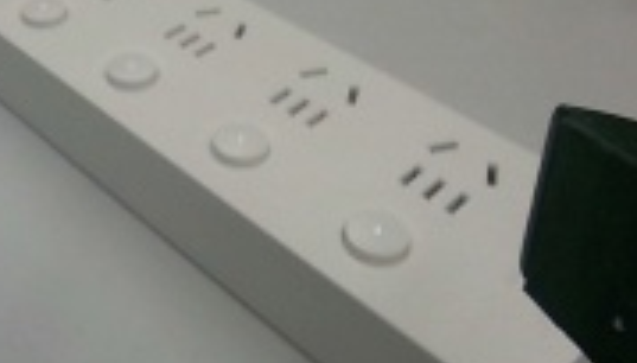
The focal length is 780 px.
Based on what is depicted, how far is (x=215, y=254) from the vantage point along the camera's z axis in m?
0.195

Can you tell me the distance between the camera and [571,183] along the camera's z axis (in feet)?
0.329

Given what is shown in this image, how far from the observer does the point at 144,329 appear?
190 millimetres

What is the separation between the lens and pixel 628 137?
0.097 metres

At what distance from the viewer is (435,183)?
19.4 cm

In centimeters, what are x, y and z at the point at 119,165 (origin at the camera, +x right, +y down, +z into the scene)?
(-5.5, -0.4, 20.8)

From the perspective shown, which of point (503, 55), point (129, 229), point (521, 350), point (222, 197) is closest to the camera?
point (521, 350)

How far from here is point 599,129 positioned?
3.86 inches

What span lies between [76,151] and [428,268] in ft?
0.358

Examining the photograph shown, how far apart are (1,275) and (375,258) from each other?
0.324 feet

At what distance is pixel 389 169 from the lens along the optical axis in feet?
0.642

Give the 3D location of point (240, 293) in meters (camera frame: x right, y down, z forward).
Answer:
(-0.020, 0.028, 0.197)

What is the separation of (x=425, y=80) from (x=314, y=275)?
4.74 inches

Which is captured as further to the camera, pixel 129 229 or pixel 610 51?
pixel 610 51

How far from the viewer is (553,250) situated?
104 millimetres

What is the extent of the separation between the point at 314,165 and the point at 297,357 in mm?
47

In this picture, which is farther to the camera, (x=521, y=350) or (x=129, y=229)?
(x=129, y=229)

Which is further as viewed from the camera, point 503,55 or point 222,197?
point 503,55

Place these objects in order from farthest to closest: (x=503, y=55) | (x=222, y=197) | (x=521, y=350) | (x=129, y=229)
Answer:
(x=503, y=55) → (x=129, y=229) → (x=222, y=197) → (x=521, y=350)

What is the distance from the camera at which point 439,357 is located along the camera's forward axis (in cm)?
15.9

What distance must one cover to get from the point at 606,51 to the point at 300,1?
0.357ft

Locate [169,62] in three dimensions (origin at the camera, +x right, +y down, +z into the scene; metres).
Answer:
(-0.043, -0.034, 0.218)
